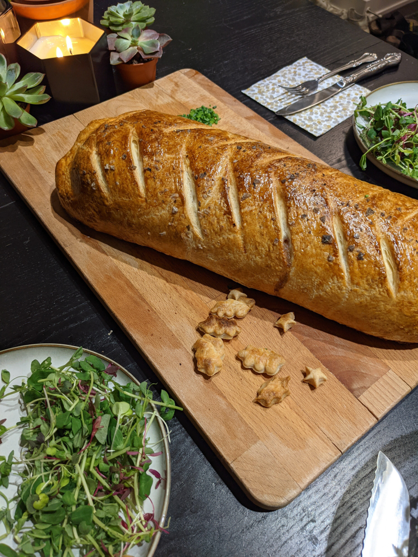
Measured point to point, the silver knife @ (340, 84) and the gold patterned napkin @ (314, 113) are 7 centimetres apart.
The straight-line distance between the golden pastry crust @ (261, 360) and the silver fork @ (315, 82) is 46 centimetres.
Ranking the golden pastry crust @ (261, 360) and the lit candle @ (69, 58) by depth, the farther comes out as the lit candle.
The surface at (45, 32) lies at a distance from the terracotta plant pot @ (137, 73) of about 13 centimetres.
The lit candle @ (69, 58) lies at a distance from the surface at (413, 72) of about 53 centimetres.
The range from the camera to the silver fork is 85 centimetres.
From the viewpoint of this photo, the gold patterned napkin @ (314, 113) is 84 centimetres away.
